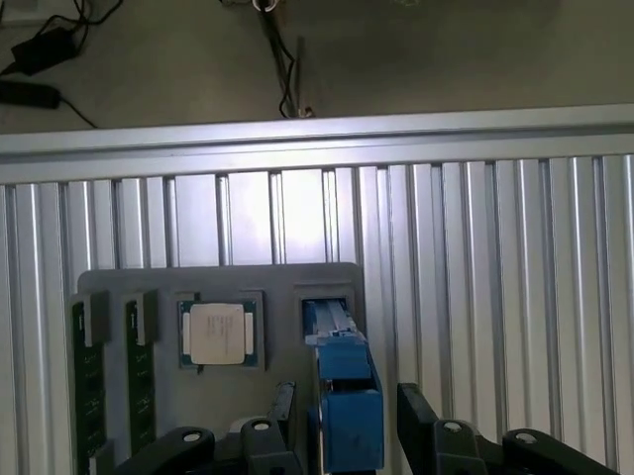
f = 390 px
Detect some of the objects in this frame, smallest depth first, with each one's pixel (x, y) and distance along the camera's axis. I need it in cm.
blue connector: [351, 402], 12.5 cm
green RAM module: [140, 312], 25.4 cm
green RAM module: [89, 386], 26.2 cm
gray plastic board: [214, 399], 27.7 cm
black power adapter: [46, 50], 112.2 cm

